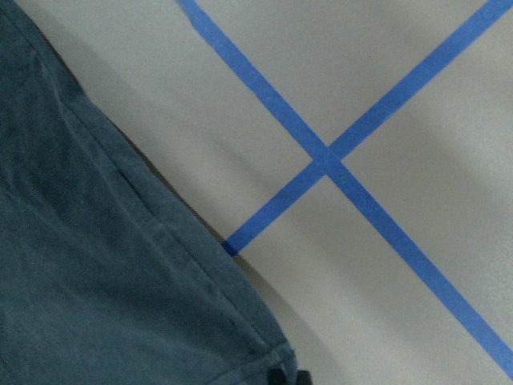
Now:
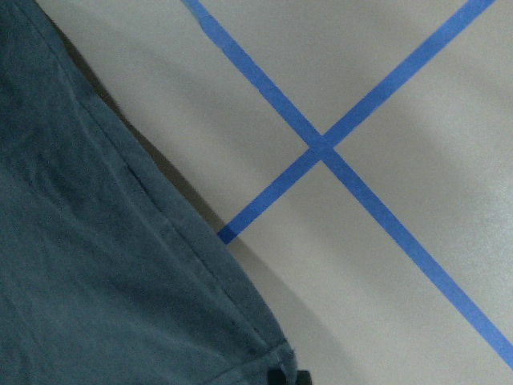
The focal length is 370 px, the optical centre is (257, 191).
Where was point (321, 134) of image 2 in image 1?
[327, 145]
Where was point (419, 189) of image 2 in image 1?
[437, 207]
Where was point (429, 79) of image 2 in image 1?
[449, 82]
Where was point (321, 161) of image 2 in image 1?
[326, 176]
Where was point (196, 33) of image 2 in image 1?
[187, 31]
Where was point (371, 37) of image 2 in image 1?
[384, 35]
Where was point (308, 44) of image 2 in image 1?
[312, 43]
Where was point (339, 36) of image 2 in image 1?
[347, 34]
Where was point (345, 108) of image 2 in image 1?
[354, 116]
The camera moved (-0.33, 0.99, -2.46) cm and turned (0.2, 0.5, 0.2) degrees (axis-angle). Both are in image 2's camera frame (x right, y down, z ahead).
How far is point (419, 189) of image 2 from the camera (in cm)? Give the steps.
Same point in image 1: (437, 207)
Lens distortion: small
With the camera's turn undone = (437, 207) rotated by (-0.2, -0.5, -0.2) degrees = (433, 208)
Disparity in y = 208 − 189 = 19 px
Pixels from centre = 208 − 191 = 17 px
Depth = (focal length × move down − pixels from centre × move ahead) ÷ disparity = (370 × 0.99 − 17 × (-2.46)) ÷ 19 = (366.3 − (-41.82)) ÷ 19 = 408.12 ÷ 19 = 21.5 cm
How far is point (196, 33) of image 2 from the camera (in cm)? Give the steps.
Same point in image 1: (187, 31)
Lens distortion: small
With the camera's turn undone = (187, 31) rotated by (-0.2, -0.5, -0.2) degrees = (183, 33)
Disparity in x = 183 − 196 = -13 px
Pixels from centre = 183 − 257 = -74 px
Depth = (focal length × move right − pixels from centre × move ahead) ÷ disparity = (370 × (-0.33) − (-74) × (-2.46)) ÷ (-13) = (-122.1 − 182.04) ÷ (-13) = -304.14 ÷ (-13) = 23.4 cm
